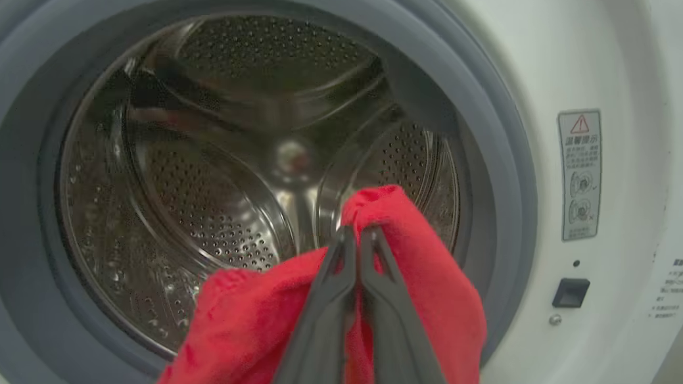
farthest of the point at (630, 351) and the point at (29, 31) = point at (630, 351)
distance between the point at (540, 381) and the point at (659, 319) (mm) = 88
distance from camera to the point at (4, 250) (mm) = 204
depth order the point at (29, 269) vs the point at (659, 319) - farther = point at (29, 269)
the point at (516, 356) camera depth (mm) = 215
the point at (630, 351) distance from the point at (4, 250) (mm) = 419
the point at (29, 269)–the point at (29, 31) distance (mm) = 161
